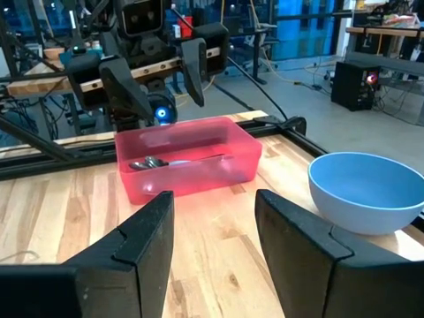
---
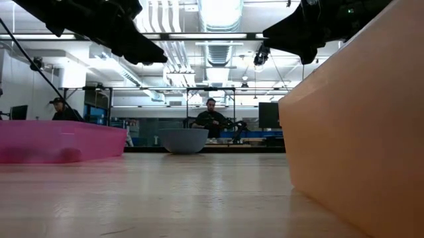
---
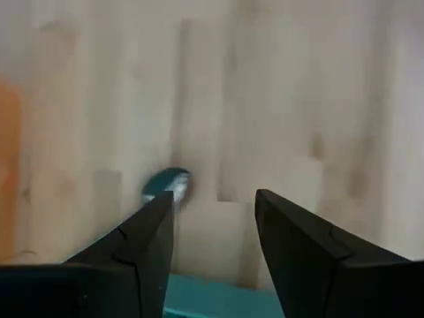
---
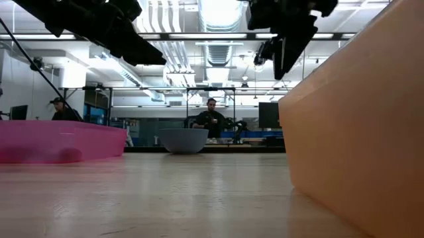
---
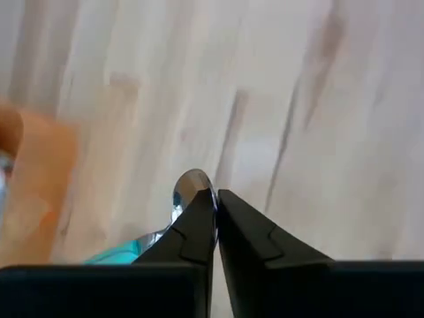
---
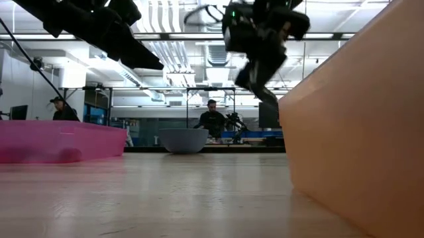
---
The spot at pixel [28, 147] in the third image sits 261 mm from the camera.
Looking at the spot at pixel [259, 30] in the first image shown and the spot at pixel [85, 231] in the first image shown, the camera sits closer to the spot at pixel [85, 231] in the first image shown.
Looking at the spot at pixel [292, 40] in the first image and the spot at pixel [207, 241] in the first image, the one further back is the spot at pixel [292, 40] in the first image.
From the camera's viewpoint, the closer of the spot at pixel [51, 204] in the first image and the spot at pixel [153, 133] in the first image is the spot at pixel [51, 204] in the first image.
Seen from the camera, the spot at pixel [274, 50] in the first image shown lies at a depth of 5108 mm.
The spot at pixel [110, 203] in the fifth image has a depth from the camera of 265 mm.
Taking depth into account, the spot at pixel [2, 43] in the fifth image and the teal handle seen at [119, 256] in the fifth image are 277 mm apart.
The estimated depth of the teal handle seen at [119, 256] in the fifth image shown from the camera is 250 mm.
